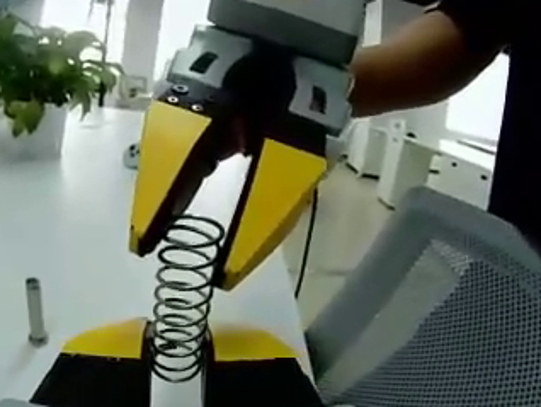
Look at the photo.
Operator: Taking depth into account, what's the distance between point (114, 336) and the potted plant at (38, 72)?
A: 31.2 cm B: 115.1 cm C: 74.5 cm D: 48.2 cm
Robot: C: 74.5 cm
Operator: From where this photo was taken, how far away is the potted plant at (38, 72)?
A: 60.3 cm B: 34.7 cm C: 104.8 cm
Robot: A: 60.3 cm
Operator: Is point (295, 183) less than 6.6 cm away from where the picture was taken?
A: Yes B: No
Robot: B: No
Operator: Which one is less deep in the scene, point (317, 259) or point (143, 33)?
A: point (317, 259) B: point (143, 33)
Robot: A: point (317, 259)
